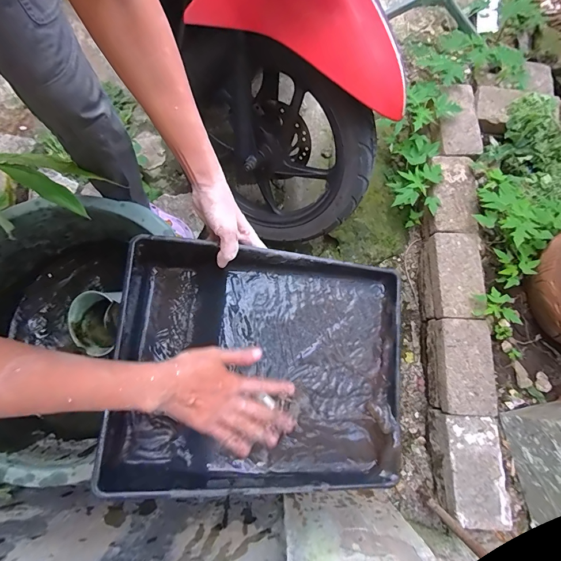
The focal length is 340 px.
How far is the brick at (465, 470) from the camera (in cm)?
74.1
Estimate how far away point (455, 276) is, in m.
0.80
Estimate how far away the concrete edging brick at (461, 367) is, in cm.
80.2
